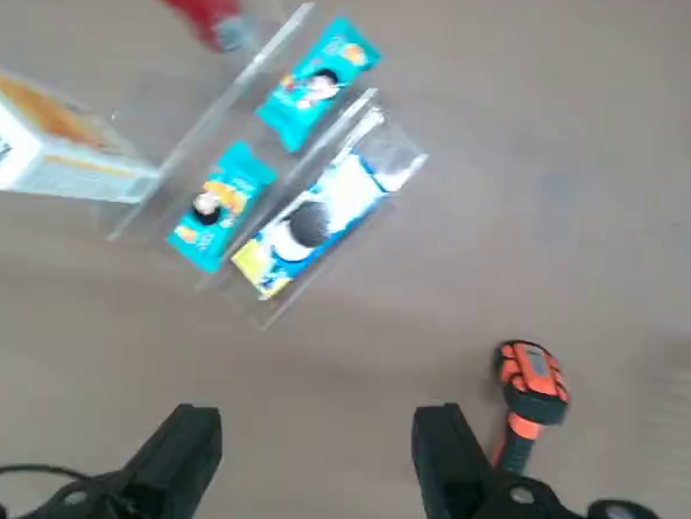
Question: What distance separates point (345, 398) from the camera? A rough figure will do. Reply in plain English.
Answer: Looks like 58 centimetres.

Question: camera to point (554, 430) distance pls
A rough figure will do. Reply in plain English.
Answer: 57 centimetres or so.

Question: What distance is point (381, 205) from the camera at? A rough figure will do. Reply in plain English.
Answer: Around 56 centimetres.

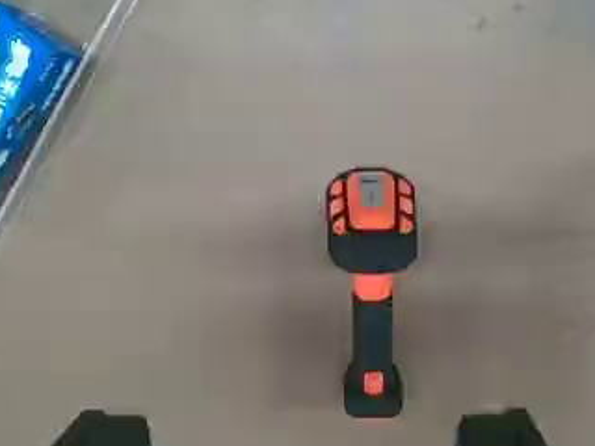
Question: What distance separates point (201, 294) from the camera? A rough figure will do. Reply in plain English.
Answer: Looks like 64 centimetres.

Question: camera to point (118, 233) distance pls
A rough figure will do. Reply in plain English.
Answer: 63 centimetres or so.

Question: What distance is point (515, 56) from the camera at? A rough figure will do. Reply in plain English.
Answer: Around 58 centimetres.

